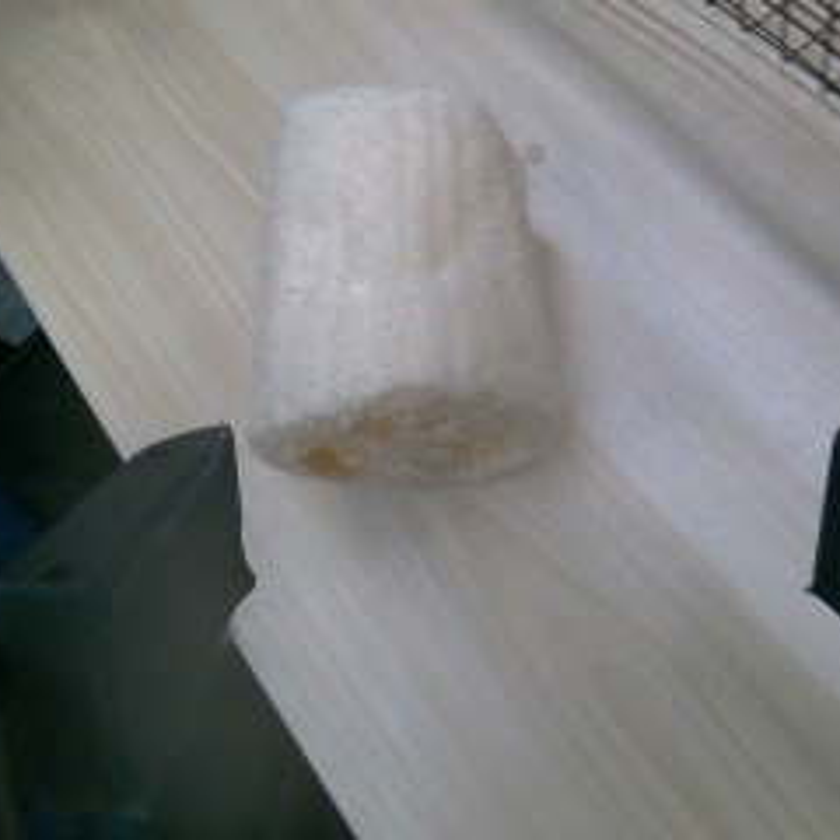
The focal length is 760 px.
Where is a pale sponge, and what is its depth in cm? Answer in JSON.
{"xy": [404, 341], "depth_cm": 14.0}
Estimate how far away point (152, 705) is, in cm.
7.2
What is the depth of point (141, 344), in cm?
24.0
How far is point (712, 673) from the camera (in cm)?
16.8
